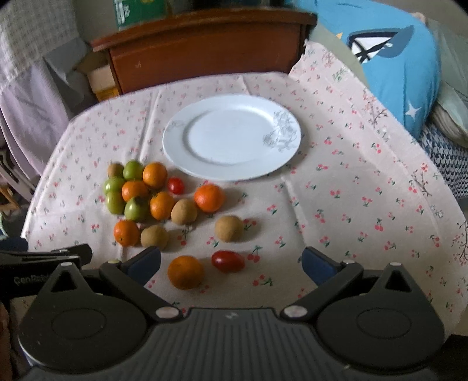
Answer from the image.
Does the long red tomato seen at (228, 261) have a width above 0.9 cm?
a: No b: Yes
b: Yes

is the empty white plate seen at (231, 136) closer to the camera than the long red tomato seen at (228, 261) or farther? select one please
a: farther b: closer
a: farther

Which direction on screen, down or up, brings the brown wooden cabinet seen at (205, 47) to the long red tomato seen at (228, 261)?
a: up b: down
b: down

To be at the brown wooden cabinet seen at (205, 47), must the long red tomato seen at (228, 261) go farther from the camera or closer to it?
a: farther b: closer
a: farther

